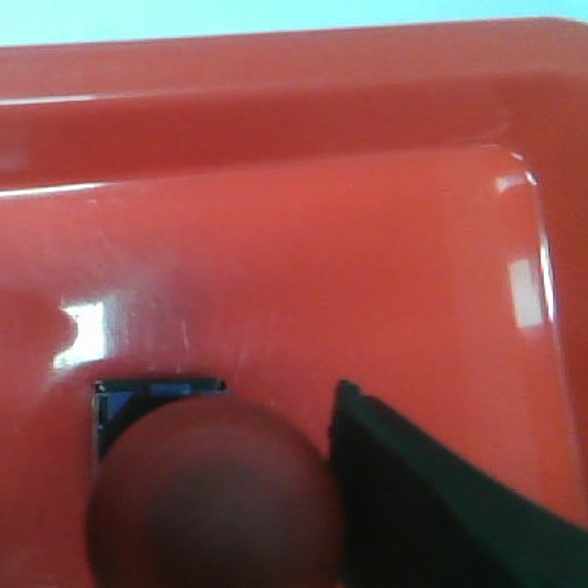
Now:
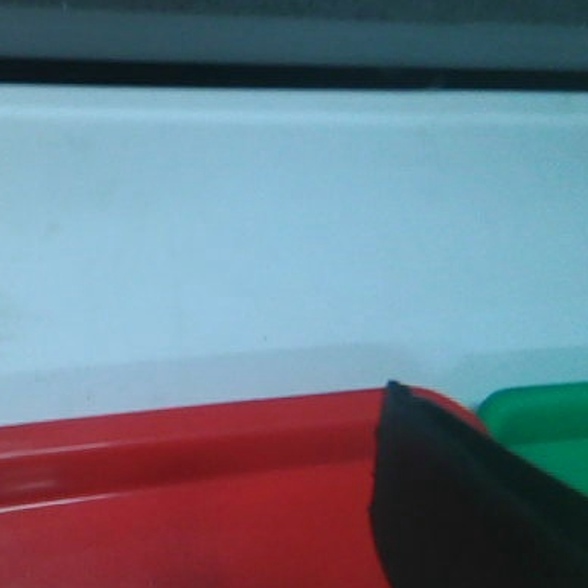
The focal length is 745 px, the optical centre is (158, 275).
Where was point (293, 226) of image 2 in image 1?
out of view
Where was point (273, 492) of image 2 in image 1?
[290, 195]
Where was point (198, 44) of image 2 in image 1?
out of view
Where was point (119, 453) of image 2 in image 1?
[20, 119]
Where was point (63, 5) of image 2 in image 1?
out of view
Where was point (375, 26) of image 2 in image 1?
out of view
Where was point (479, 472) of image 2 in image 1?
on the gripper
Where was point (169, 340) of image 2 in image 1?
out of view
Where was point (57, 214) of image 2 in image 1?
out of view
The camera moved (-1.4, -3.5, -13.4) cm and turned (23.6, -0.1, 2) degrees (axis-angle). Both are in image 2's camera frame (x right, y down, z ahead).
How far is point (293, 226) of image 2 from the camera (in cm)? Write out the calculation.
Match in image 1: out of view, so can't triangulate
Depth ≈ 39.2 cm
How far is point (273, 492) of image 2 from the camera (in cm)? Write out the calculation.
Match in image 1: (290, 195)
Lens distortion: small
With the camera's turn undone = (290, 195) rotated by (-23.6, 0.1, -2) degrees = (299, 504)
Disparity in x = 299 - 273 = 26 px
Pixels from centre = 299 - 158 = 141 px
Depth = (focal length * move right - pixels from centre * move ahead) / disparity = (745 * (-1.4) - 141 * (-13.4)) / 26 = (-1043 - (-1889.4)) / 26 = 846.4 / 26 = 32.6 cm
